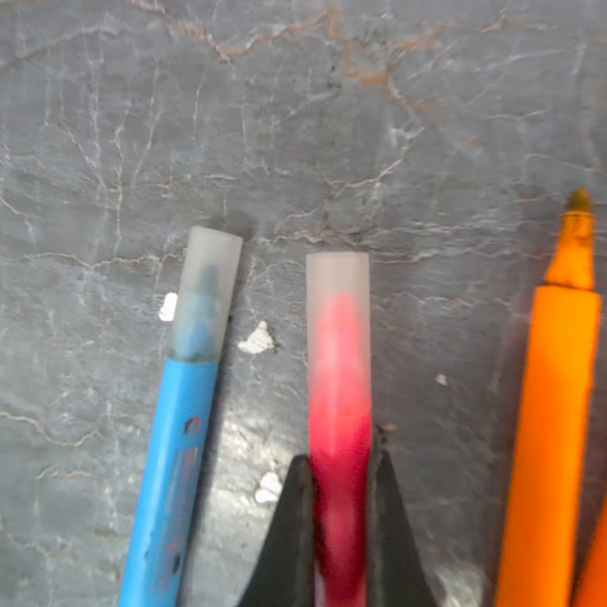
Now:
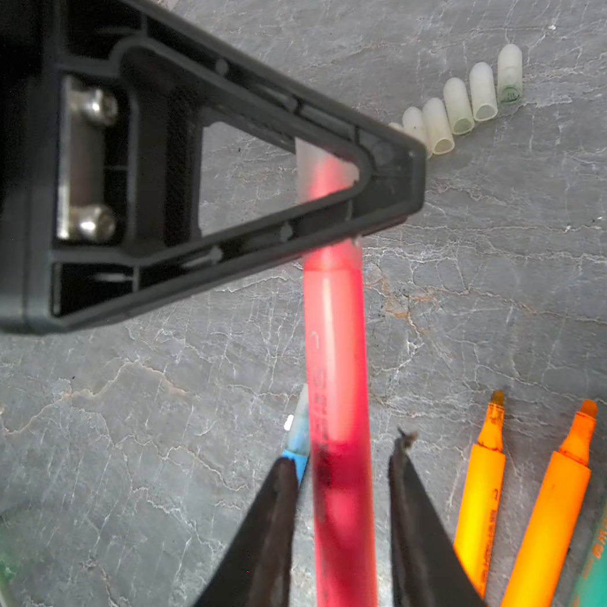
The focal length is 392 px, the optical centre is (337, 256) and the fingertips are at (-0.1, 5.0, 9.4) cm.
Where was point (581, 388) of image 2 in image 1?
out of view
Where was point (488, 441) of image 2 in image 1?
[576, 276]
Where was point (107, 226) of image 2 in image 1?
out of view
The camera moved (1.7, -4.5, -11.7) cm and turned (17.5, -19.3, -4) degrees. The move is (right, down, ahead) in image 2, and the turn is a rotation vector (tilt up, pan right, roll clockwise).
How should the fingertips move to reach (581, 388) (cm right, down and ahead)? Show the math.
Same point in image 1: out of view, so can't triangulate
Depth by eye ≈ 18.6 cm
Right of the camera ≈ 11.6 cm
Down from the camera ≈ 5.9 cm
Offset = (right, down, depth) - fingertips = (11.6, 5.9, 18.6) - (-0.1, 5.0, 9.4) = (11.7, 0.9, 9.2) cm
Is that point where the fingertips would close? no
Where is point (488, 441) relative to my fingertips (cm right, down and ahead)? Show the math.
Same point in image 1: (576, 276)
Lens distortion: small
Without the rotation = (576, 276) rotated by (-17.5, 19.3, 4) degrees = (846, 467)
Disparity in x = 846 - 488 = 358 px
Pixels from centre = 846 - 337 = 509 px
Depth = (focal length · move right - pixels from centre · move ahead) / disparity = (392 · 1.7 - 509 · (-11.7)) / 358 = (666.4 - (-5955.3)) / 358 = 6621.7 / 358 = 18.5 cm
Right of the camera ≈ 7.1 cm
Down from the camera ≈ 8.2 cm
Offset = (right, down, depth) - fingertips = (7.1, 8.2, 18.5) - (-0.1, 5.0, 9.4) = (7.2, 3.2, 9.1) cm
Is that point where the fingertips would close? no
